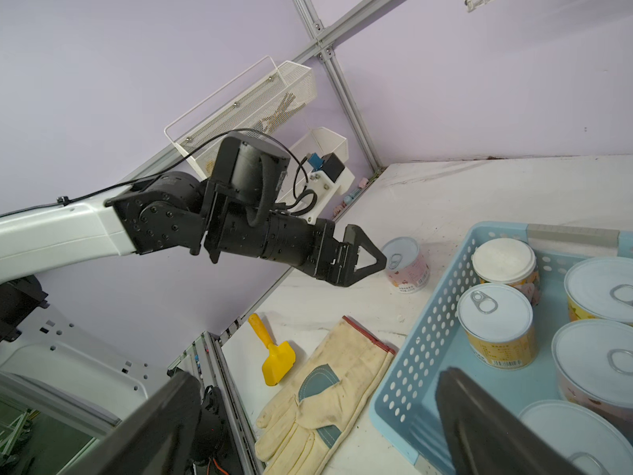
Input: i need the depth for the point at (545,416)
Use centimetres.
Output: I'd say 23.4 centimetres.
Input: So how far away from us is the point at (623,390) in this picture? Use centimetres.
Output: Close to 22.1 centimetres.
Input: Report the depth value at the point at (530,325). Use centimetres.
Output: 28.8 centimetres or so.
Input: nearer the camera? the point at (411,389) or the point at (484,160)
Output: Going with the point at (411,389).
